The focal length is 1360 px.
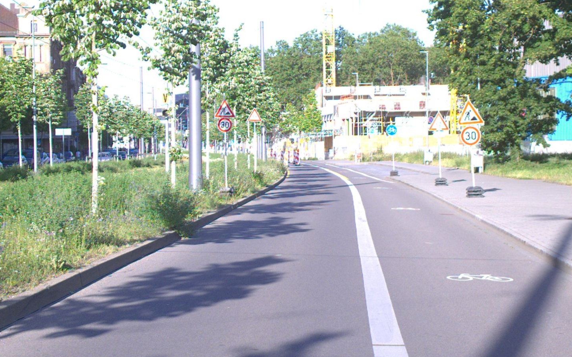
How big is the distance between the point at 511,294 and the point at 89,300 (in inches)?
177

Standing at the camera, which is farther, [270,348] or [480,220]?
[480,220]

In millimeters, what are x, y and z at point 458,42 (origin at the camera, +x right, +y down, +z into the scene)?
(9762, -7644, 77204)

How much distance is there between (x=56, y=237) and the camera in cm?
1522

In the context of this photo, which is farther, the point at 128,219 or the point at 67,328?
the point at 128,219

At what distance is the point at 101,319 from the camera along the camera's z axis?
39.6 feet

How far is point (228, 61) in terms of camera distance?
42727mm

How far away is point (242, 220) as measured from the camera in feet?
91.4

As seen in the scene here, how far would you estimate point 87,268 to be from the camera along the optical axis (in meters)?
15.0

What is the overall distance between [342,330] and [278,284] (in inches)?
141

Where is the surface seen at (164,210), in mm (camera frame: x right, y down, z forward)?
(-1979, 522, 22167)

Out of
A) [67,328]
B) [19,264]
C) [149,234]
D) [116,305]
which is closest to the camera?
[67,328]

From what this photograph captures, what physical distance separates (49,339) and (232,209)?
19784mm

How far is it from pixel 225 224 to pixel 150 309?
1338 cm

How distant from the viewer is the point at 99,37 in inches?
903

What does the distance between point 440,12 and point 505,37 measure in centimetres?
800

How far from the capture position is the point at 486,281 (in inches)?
632

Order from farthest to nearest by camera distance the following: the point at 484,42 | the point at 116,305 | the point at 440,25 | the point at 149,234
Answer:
the point at 440,25 → the point at 484,42 → the point at 149,234 → the point at 116,305

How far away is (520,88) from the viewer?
69.5m

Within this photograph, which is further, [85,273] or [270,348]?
[85,273]

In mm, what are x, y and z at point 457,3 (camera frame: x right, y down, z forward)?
(9483, -9592, 75080)

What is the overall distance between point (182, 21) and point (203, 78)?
5.39 metres

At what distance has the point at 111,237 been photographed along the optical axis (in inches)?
720
